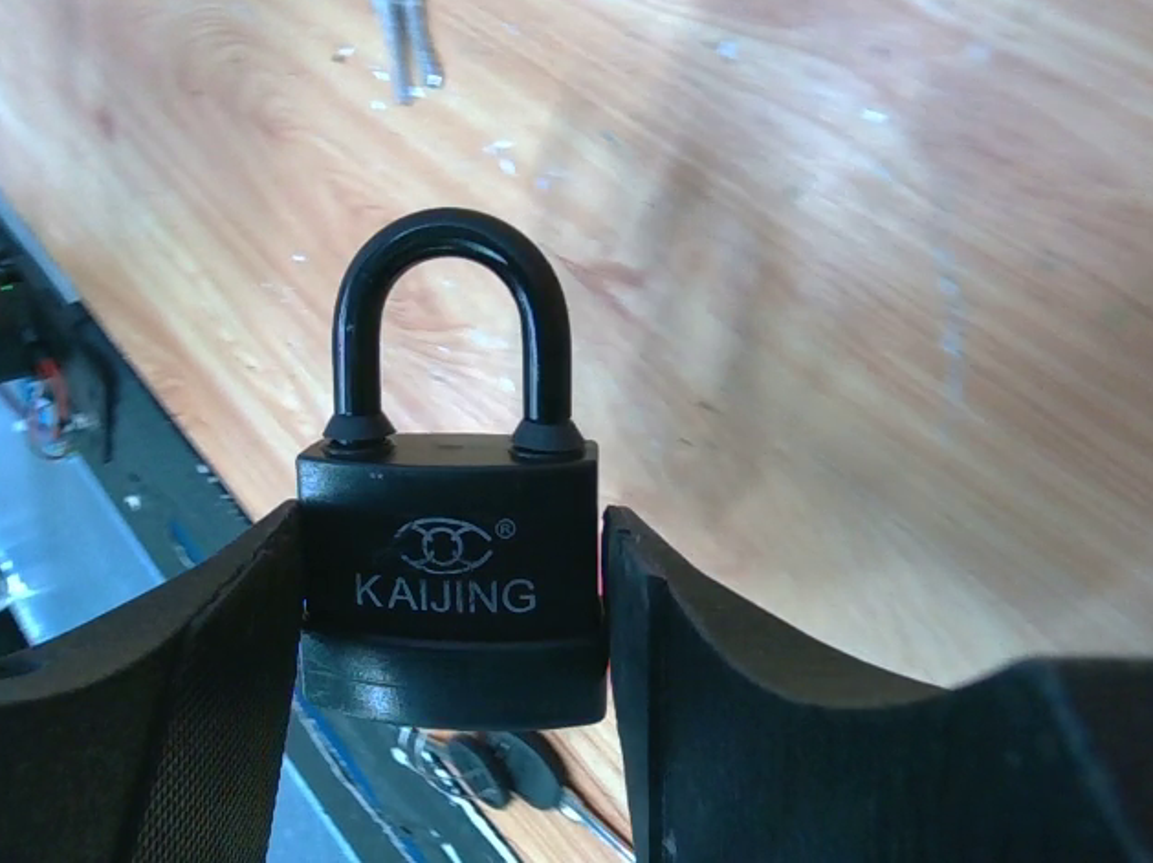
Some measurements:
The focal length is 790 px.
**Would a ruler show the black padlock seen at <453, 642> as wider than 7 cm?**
no

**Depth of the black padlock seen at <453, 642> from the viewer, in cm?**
12.8 cm or so.

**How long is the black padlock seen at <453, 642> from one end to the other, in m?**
Looks like 0.085 m.

